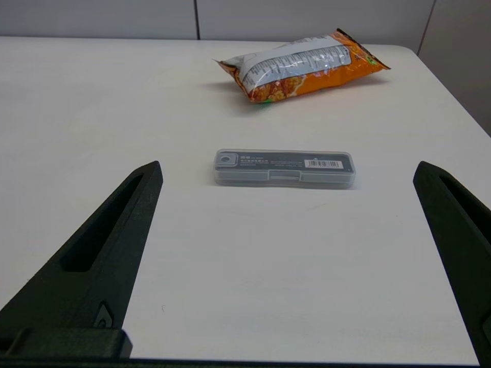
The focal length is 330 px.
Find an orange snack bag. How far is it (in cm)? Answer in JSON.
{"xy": [302, 63], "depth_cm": 44.3}
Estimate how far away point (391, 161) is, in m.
0.367
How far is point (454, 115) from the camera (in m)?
0.444
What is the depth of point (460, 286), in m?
0.096
